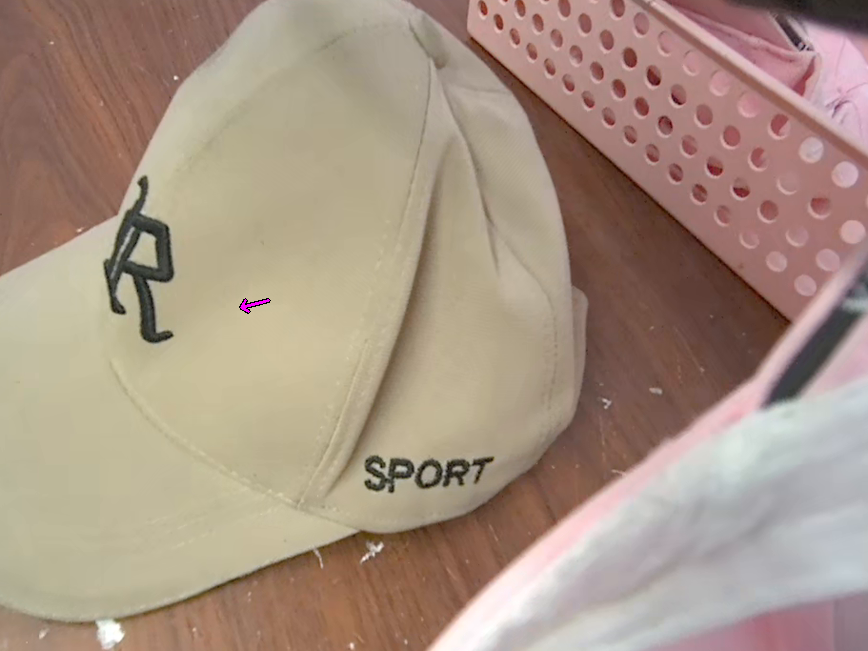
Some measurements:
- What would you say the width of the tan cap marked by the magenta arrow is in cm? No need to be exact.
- 15 cm
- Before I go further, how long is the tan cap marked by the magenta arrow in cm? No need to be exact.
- 24 cm
